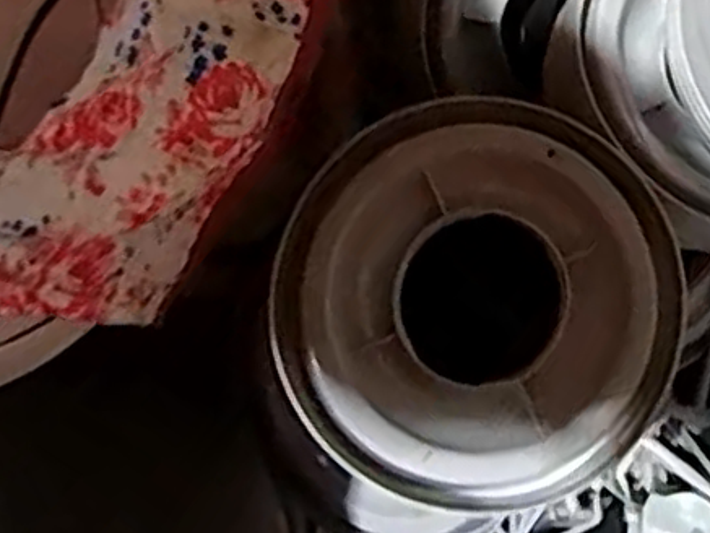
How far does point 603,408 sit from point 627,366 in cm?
1.9

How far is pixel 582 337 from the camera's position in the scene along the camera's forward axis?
37.3cm

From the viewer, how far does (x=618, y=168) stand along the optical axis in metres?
0.37

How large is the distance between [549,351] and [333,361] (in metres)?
0.09

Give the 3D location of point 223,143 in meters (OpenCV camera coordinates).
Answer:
(-0.042, -0.041, 0.317)

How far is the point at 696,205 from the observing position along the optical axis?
1.267 feet

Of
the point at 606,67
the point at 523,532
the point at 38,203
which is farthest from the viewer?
the point at 523,532

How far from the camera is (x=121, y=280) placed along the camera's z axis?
0.32m

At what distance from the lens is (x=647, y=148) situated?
0.39 m

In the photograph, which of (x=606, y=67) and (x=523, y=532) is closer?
(x=606, y=67)

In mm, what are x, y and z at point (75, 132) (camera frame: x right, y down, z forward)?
(-72, -36, 259)

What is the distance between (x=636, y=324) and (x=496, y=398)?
6.3 cm

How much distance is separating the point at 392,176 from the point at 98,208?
0.13 metres

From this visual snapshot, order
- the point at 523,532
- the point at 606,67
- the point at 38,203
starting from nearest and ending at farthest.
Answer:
the point at 38,203 < the point at 606,67 < the point at 523,532

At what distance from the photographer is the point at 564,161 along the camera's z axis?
14.69 inches

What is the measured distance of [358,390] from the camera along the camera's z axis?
37.0 cm

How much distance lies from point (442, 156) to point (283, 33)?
0.09 m

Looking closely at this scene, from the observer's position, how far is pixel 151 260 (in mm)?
329

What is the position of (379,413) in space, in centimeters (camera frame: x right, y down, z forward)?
(1.1, 5.5, 36.9)

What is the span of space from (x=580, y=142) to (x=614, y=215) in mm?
33

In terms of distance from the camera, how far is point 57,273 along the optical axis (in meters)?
0.28
